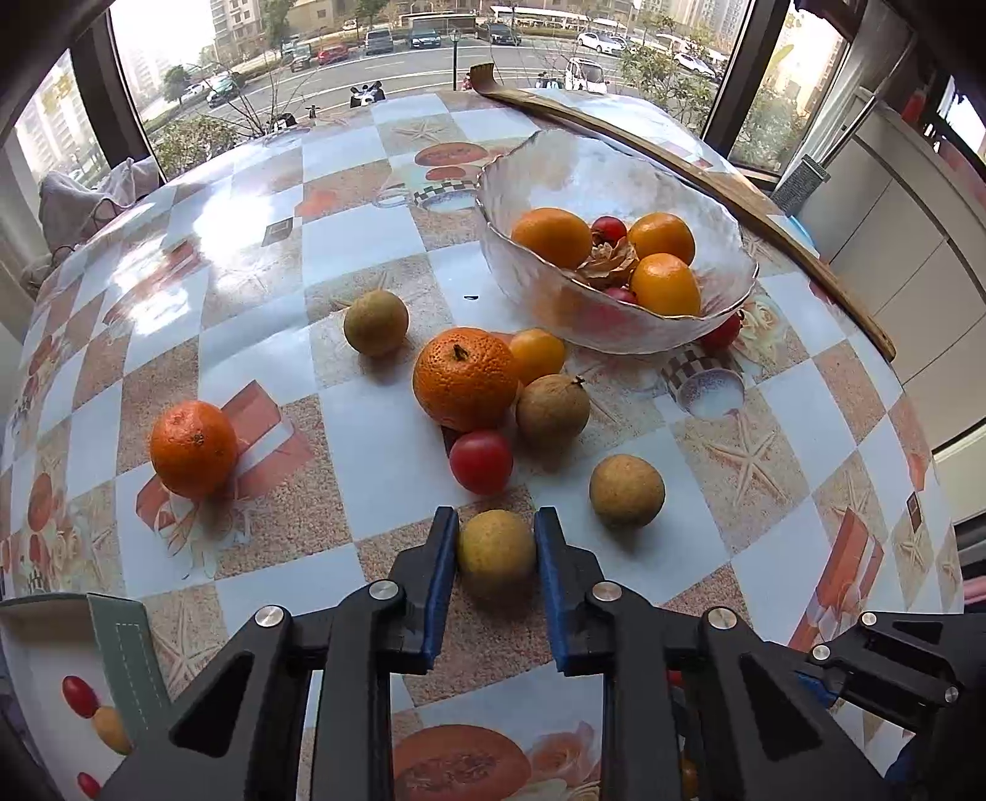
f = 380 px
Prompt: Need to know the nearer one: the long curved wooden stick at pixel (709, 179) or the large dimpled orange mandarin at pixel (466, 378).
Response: the large dimpled orange mandarin

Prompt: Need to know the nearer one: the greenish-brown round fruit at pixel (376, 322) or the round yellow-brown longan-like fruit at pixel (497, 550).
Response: the round yellow-brown longan-like fruit

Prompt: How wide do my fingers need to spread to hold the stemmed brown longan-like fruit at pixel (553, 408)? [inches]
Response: 1.0 inches

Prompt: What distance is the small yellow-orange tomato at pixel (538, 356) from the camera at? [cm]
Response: 13.6 centimeters

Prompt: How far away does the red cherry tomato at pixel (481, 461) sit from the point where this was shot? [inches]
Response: 4.7 inches

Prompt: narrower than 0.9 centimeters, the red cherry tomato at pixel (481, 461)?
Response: no

